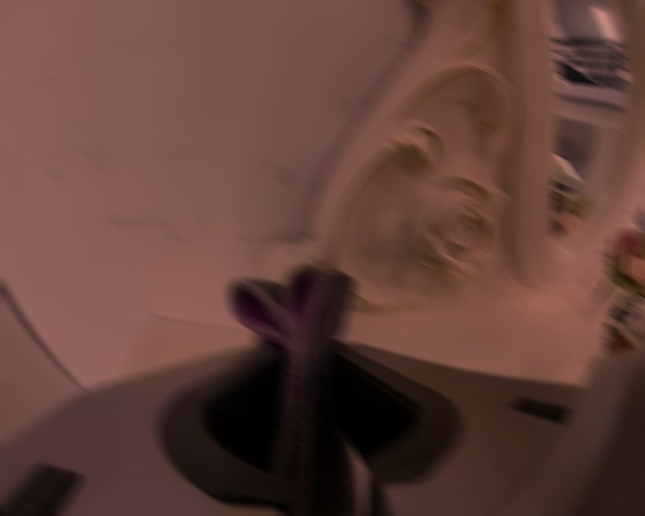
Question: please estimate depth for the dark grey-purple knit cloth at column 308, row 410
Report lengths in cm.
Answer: 8.9 centimetres

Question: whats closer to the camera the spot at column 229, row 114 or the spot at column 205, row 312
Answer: the spot at column 229, row 114

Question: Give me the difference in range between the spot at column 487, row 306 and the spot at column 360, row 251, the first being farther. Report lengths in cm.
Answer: 9.2 centimetres

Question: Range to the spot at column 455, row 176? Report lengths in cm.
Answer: 11.5 centimetres

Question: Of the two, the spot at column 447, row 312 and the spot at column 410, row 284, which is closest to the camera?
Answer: the spot at column 410, row 284

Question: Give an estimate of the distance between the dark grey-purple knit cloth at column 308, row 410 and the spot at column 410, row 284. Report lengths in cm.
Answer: 11.9 centimetres

